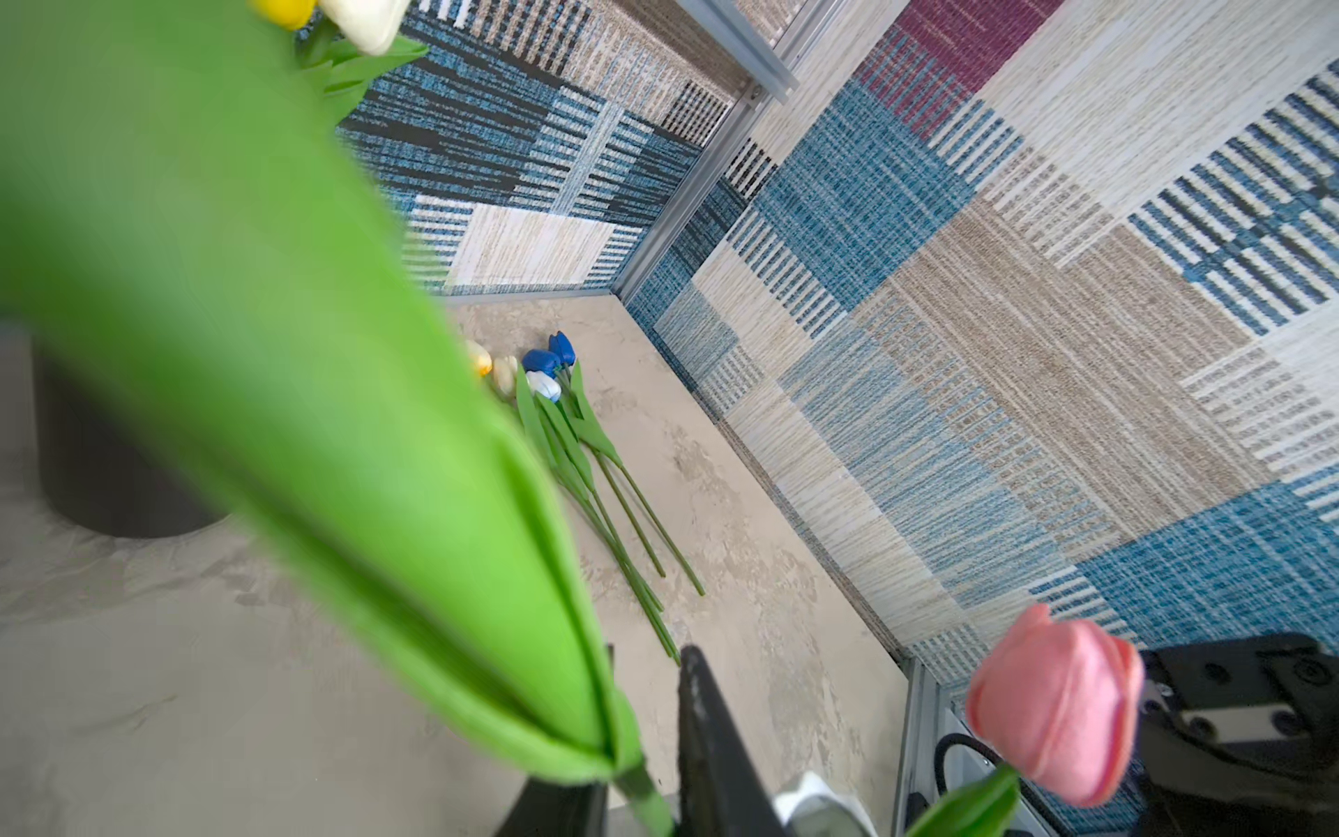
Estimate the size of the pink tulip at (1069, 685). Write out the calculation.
Physical span ≈ 4.4 cm
Opposite edges: (1022, 773), (1101, 629)
Span in pixels = √((1101 − 1022)² + (773 − 629)²) = 164 px
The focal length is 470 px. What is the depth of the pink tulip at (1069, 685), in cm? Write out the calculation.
Distance = focal length × physical span ÷ span in pixels = 470 × 4.4 ÷ 164 = 12.6 cm
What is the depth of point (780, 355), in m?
0.74
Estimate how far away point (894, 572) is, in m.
0.71
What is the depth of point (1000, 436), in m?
0.60
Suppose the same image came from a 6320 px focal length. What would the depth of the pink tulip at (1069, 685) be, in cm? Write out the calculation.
Distance = focal length × physical span ÷ span in pixels = 6320 × 4.4 ÷ 164 = 169.6 cm
